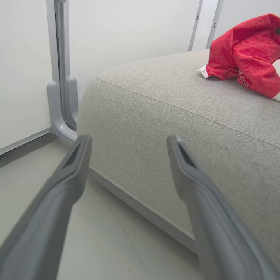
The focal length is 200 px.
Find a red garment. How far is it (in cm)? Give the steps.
Location: (247, 55)
Opposite edges: (242, 86), (265, 14)
Size in the image = sqrt((265 - 242)**2 + (86 - 14)**2) = 76 px
True size ~ 12.7 cm
Distance from the camera = focal length * true size / size in the image = 200 * 12.7 / 76 = 33.4 cm
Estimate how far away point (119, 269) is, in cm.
41.1
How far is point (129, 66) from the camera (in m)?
0.47
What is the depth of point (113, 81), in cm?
41.2
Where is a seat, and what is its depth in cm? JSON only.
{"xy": [242, 157], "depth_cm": 27.1}
